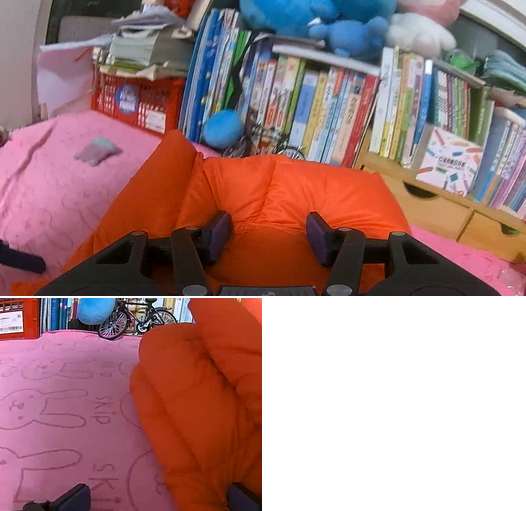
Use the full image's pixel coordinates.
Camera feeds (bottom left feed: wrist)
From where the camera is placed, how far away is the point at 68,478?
0.168 metres

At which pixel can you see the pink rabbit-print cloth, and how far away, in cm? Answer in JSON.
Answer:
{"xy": [11, 413], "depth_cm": 22.8}

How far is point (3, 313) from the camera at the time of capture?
16.35 inches

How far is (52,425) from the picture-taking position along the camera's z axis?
218mm

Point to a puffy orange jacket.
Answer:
(245, 413)

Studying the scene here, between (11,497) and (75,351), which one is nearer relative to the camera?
(11,497)

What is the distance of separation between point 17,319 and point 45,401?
269 mm

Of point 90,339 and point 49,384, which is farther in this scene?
point 90,339

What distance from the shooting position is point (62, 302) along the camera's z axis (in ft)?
1.460

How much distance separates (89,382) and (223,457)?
0.204 m

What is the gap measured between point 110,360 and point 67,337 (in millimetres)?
138

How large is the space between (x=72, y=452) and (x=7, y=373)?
0.184 metres

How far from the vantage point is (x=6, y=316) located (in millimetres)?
420

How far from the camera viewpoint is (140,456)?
0.192 metres

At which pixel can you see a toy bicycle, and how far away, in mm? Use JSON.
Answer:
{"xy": [138, 317], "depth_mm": 490}

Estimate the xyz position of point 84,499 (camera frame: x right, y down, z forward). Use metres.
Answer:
(-0.026, 0.049, 0.124)

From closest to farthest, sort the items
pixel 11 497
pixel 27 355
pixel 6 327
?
pixel 11 497 < pixel 27 355 < pixel 6 327

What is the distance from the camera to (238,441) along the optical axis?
0.121 meters

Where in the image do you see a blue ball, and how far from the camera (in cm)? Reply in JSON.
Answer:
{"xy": [95, 303], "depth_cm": 41.3}

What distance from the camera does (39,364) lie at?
1.103 ft

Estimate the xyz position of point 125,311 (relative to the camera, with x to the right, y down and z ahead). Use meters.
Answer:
(-0.013, -0.177, 0.454)
